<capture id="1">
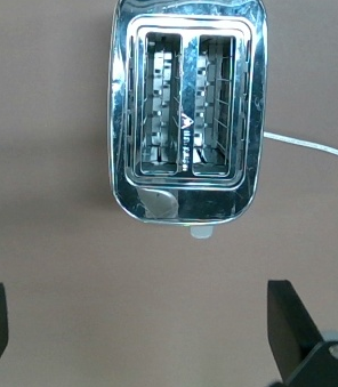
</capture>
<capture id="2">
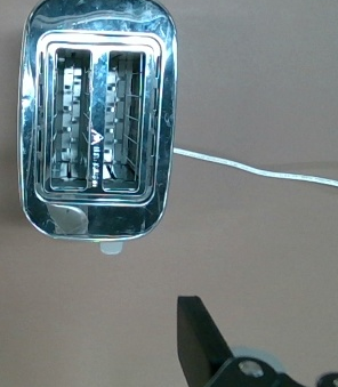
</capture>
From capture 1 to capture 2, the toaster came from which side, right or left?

right

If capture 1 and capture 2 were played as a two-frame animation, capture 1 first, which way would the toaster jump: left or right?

left

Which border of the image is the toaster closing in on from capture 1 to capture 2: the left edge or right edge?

left edge

